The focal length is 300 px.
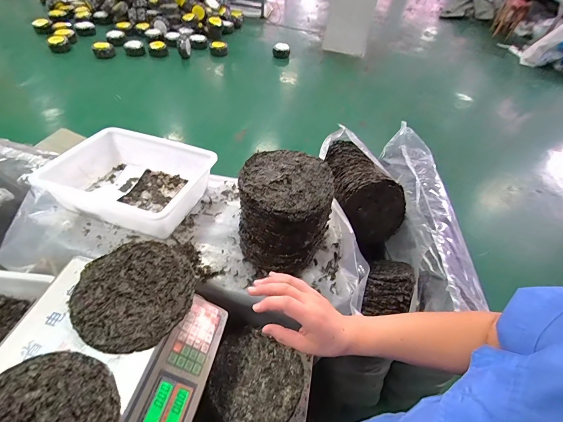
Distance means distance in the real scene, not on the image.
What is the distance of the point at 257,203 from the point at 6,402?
46.0 cm

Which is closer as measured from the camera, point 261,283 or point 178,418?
point 261,283

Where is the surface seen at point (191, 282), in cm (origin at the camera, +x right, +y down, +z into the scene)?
(-16.6, 13.2, 55.0)

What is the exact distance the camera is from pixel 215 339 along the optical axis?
22.58 inches

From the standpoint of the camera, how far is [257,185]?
0.618 m

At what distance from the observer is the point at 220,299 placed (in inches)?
26.90

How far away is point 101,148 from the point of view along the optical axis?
88.3cm

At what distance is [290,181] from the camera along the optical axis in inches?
24.85

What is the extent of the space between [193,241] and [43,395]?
39.1cm

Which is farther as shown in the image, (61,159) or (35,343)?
(61,159)

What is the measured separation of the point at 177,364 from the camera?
510mm

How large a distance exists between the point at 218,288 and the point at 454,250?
0.626 metres

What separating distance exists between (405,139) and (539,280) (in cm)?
184.8

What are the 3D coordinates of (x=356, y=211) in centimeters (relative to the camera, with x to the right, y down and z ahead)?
(21.6, 0.1, 84.9)

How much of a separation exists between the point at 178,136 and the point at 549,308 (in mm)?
2655

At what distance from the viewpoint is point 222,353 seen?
655 mm

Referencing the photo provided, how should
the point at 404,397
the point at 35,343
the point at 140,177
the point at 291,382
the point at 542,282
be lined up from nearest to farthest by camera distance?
1. the point at 35,343
2. the point at 291,382
3. the point at 140,177
4. the point at 404,397
5. the point at 542,282

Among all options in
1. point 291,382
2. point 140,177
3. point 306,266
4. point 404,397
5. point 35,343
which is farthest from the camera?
point 404,397

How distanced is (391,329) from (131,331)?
40.5cm

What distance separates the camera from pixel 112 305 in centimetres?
50.3

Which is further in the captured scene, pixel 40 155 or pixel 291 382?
pixel 40 155

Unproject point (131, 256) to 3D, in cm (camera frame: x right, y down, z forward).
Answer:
(-28.6, 8.6, 56.9)

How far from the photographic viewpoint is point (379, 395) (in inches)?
47.49
